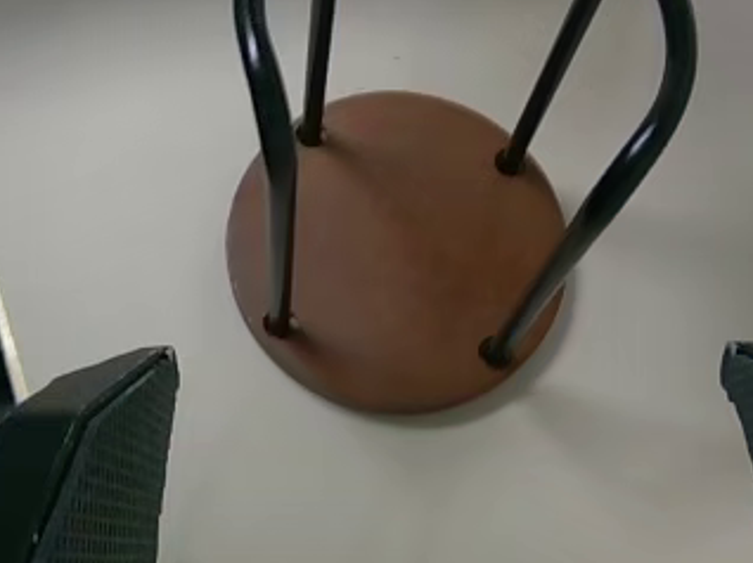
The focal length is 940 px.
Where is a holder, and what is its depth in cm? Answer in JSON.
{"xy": [429, 230], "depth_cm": 30.0}
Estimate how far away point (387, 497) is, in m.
0.279
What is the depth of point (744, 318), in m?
0.306
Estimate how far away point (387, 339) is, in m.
0.288
